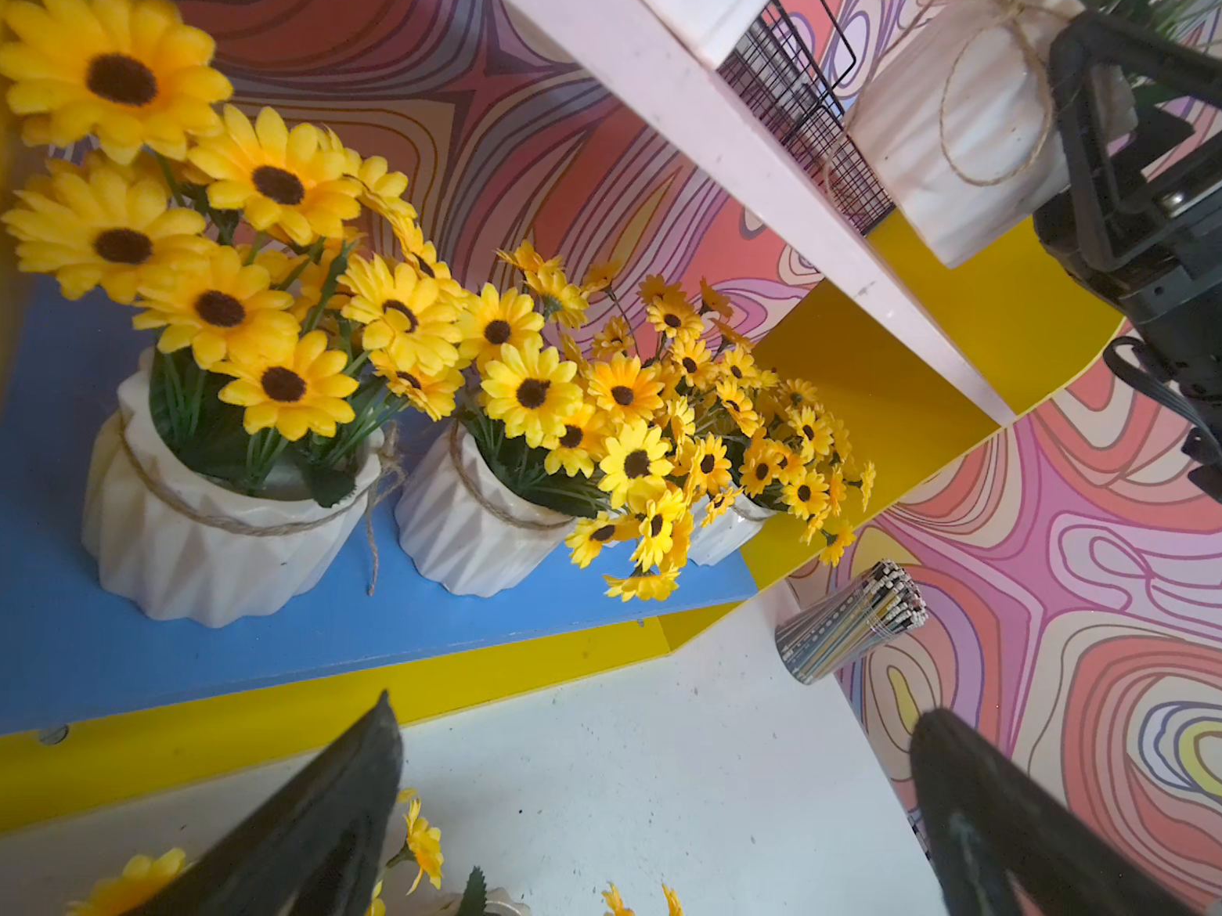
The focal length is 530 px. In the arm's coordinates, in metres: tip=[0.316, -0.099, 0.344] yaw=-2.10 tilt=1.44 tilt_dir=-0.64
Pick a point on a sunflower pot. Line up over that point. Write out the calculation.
Sunflower pot: at (474, 535)
Where the gripper would land: below the image
Offset right in the image ≈ -0.004 m
Offset up in the image ≈ 0.142 m
Image right, in the arm's axes = (cos(yaw), sin(yaw)) = (cos(-2.10), sin(-2.10)) = (-0.505, -0.863)
Image up, in the arm's axes = (-sin(yaw), cos(yaw)) = (0.863, -0.505)
Move = offset right × image right + offset up × image up = -0.004 × (-0.505, -0.863) + 0.142 × (0.863, -0.505) = (0.125, -0.068) m
Goal = tip + move = (0.316, -0.099) + (0.125, -0.068) = (0.441, -0.167) m
Distance to move = √(0.125² + (-0.068)²) = 0.142 m
Lined up to begin with (within 0.02 m)? 0.142 ≥ 0.02, so no
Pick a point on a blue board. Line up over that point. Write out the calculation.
Blue board: at (57, 653)
Where the gripper would land: below the image
Offset right in the image ≈ -0.115 m
Offset up in the image ≈ 0.060 m
Image right, in the arm's axes = (cos(yaw), sin(yaw)) = (cos(-2.10), sin(-2.10)) = (-0.505, -0.863)
Image up, in the arm's axes = (-sin(yaw), cos(yaw)) = (0.863, -0.505)
Move = offset right × image right + offset up × image up = -0.115 × (-0.505, -0.863) + 0.060 × (0.863, -0.505) = (0.110, 0.069) m
Goal = tip + move = (0.316, -0.099) + (0.110, 0.069) = (0.426, -0.030) m
Distance to move = √(0.110² + 0.069²) = 0.130 m
Lined up to begin with (within 0.02 m)? 0.130 ≥ 0.02, so no
